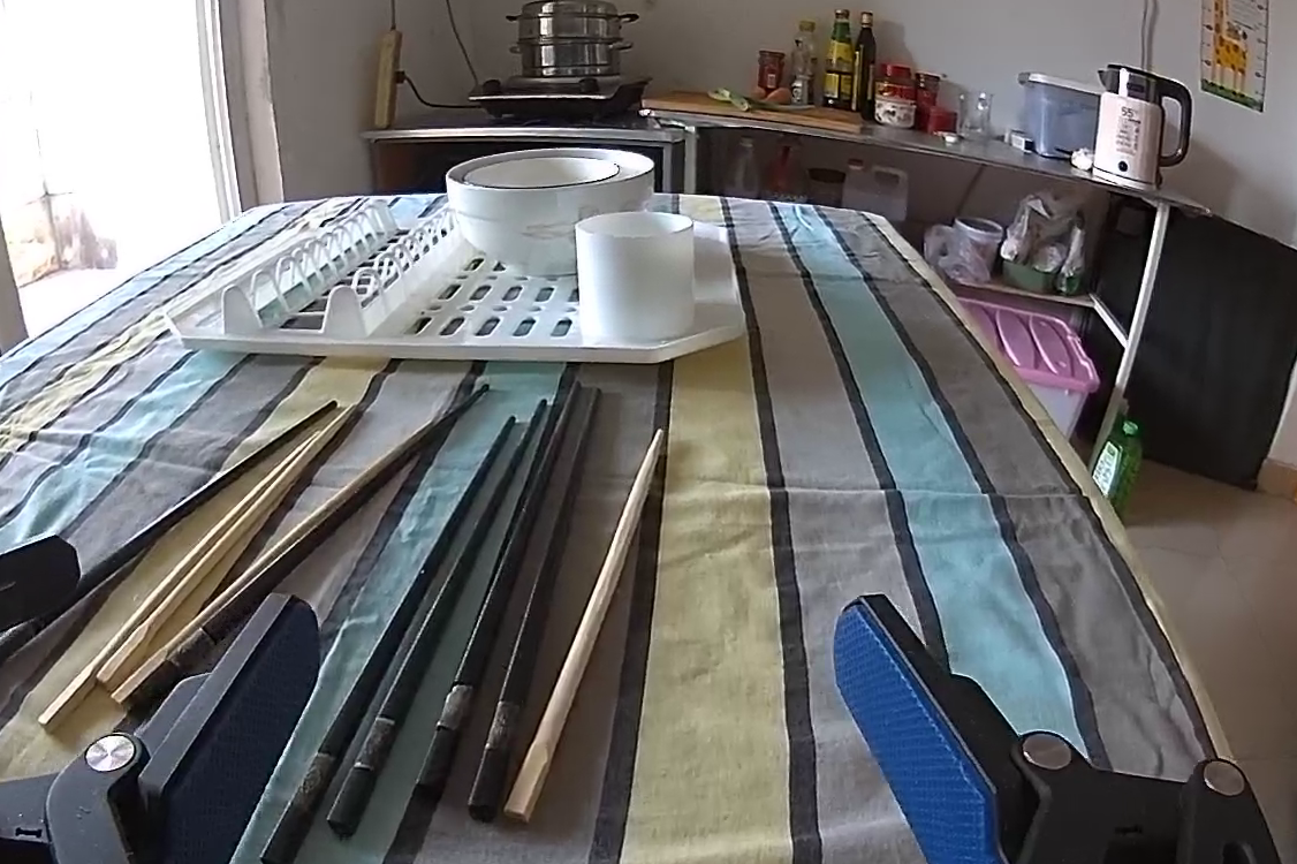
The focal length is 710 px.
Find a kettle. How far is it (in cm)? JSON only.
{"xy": [1129, 142], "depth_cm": 95.7}
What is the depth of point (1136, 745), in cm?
15.6
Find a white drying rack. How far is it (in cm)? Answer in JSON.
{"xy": [380, 303], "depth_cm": 43.7}
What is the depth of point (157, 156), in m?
1.368
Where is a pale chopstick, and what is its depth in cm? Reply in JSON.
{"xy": [528, 787], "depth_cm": 17.1}
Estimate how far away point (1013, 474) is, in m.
0.290
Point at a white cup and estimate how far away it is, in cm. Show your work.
Position in the image: (636, 262)
Endpoints: (578, 278), (693, 276)
Apparent size = sqrt((693 - 578)**2 + (278 - 276)**2) = 115 px
Real size ~ 6.4 cm
Depth = focal length * real size / apparent size = 710 * 6.4 / 115 = 39.5 cm
